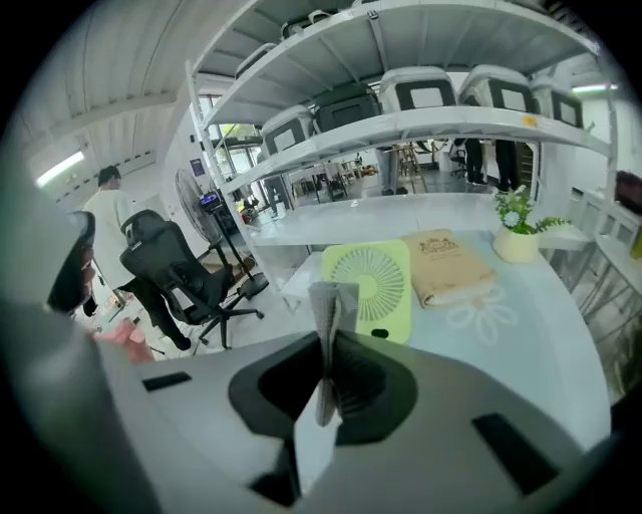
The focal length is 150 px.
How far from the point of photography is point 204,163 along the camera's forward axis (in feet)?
9.309

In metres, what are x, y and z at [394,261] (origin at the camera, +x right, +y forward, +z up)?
(0.098, 0.204, -0.009)

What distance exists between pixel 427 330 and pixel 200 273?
3.900 feet

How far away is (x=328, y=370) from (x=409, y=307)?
6.25 inches

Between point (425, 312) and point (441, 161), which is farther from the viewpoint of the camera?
point (441, 161)

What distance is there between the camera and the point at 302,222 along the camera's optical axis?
96.1 cm

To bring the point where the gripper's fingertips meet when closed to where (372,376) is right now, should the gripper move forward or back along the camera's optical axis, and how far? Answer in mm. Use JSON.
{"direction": "back", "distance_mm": 47}

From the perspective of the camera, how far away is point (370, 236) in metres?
0.552

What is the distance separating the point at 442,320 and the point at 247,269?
1.820 meters

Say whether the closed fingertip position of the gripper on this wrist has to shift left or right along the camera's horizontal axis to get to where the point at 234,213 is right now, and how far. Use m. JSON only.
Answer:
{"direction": "left", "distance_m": 0.573}

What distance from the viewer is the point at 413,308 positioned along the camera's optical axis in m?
0.254

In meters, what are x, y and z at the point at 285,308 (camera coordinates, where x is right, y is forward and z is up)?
(-0.364, 1.272, -0.479)

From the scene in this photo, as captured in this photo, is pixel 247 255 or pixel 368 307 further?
pixel 247 255

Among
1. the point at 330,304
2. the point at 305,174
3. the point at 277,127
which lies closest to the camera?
the point at 330,304

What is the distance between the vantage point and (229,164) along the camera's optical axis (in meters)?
3.637

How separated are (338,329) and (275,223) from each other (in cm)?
114.8

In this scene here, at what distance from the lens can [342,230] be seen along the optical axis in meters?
0.671

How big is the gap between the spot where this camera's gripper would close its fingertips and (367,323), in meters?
0.143

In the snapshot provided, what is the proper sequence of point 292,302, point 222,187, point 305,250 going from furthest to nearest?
1. point 305,250
2. point 292,302
3. point 222,187

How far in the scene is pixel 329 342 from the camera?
0.094m

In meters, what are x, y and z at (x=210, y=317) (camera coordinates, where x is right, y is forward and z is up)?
(-0.842, 0.887, -0.456)

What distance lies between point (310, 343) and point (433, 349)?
0.220m

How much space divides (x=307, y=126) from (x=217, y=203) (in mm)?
1145

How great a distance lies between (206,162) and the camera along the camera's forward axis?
2.880m

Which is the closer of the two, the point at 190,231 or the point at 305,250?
the point at 305,250

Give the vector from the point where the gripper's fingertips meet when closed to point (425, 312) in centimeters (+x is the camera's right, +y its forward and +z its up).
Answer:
(19.0, 13.1, -5.3)

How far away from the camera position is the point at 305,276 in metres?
1.259
